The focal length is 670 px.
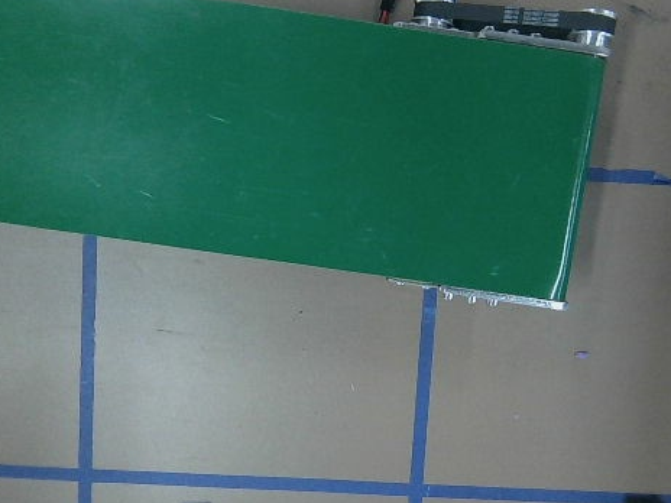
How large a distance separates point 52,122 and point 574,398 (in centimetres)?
39.9

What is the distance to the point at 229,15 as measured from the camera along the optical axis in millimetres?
401

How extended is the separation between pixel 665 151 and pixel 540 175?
13.0 cm

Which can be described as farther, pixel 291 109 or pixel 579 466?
pixel 579 466

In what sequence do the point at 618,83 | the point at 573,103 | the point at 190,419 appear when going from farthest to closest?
the point at 190,419 > the point at 618,83 > the point at 573,103

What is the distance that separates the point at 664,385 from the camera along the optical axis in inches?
18.90

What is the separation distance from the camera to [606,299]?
0.476 metres

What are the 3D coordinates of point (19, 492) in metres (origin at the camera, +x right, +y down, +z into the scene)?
(-0.233, 0.178, 0.502)

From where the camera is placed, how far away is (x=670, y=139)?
0.465 m

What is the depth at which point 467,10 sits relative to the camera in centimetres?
41.3

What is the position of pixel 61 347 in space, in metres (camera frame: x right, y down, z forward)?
(-0.197, 0.070, 0.492)

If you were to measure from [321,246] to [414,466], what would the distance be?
7.65 inches

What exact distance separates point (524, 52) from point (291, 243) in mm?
180

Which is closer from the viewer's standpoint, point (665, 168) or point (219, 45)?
point (219, 45)

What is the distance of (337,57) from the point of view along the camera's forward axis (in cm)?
40.0

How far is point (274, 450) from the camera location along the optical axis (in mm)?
493

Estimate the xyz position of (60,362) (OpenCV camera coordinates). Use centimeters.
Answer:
(-19.9, 8.0, 49.3)

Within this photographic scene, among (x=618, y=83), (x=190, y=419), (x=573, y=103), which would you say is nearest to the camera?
(x=573, y=103)

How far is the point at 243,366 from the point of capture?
48.9 cm

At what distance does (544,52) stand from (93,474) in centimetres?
42.8

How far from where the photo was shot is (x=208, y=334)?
1.599 feet

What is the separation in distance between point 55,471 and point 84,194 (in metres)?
0.223

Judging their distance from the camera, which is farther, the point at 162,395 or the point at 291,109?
the point at 162,395
